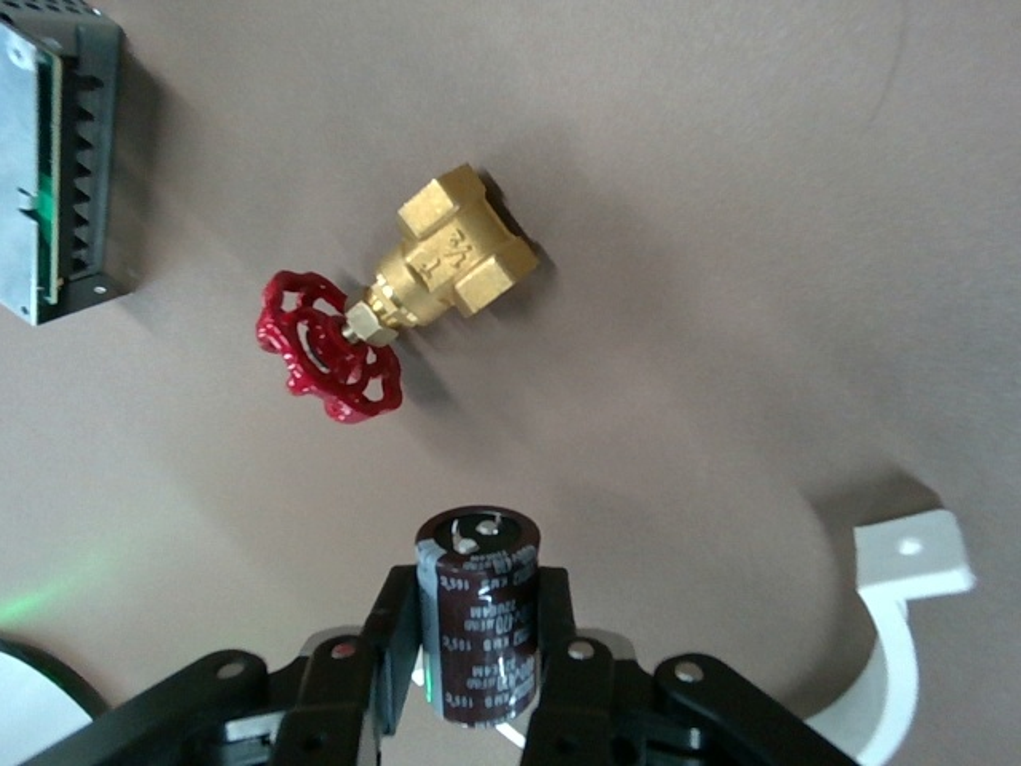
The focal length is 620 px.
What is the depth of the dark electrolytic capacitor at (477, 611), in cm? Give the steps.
Real size ~ 5.3 cm
Endpoints: (477, 506), (477, 726)
Size in the image = 726 - 506 = 220 px
Distance = focal length * real size / size in the image = 620 * 5.3 / 220 = 14.9 cm
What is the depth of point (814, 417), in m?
0.170
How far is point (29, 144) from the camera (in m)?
0.177
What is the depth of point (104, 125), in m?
0.195
